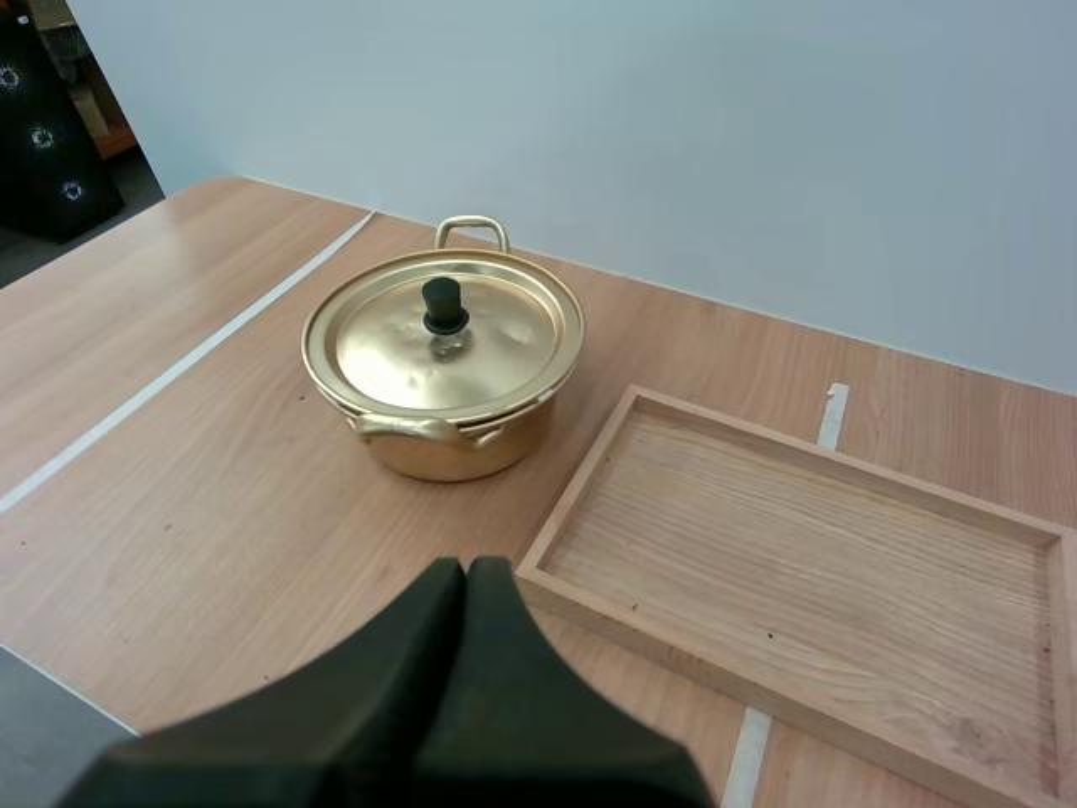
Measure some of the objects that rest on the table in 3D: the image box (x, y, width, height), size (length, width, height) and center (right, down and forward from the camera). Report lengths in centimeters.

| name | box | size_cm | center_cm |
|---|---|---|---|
| gold pot with lid | [303, 215, 281, 266] | [16.4, 16.4, 10.0] | [-5.6, -2.9, 41.4] |

